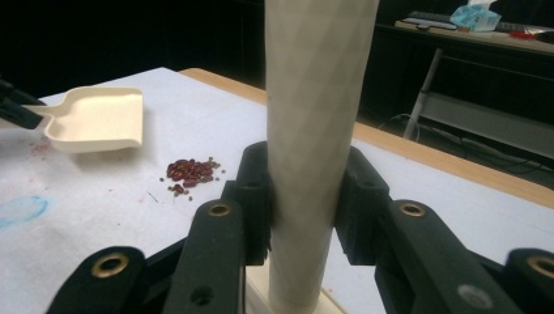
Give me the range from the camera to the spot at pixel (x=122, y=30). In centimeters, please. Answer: Around 119.2 centimeters.
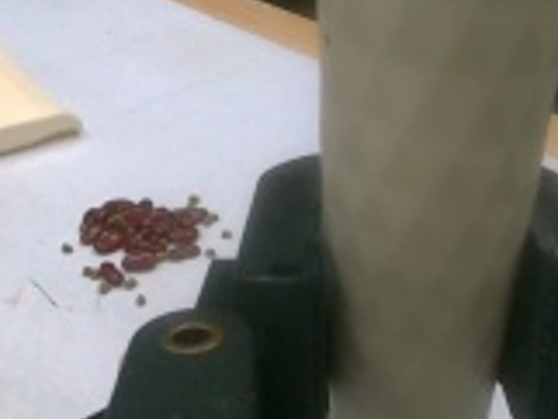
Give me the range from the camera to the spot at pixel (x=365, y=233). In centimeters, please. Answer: Around 8.0 centimeters.
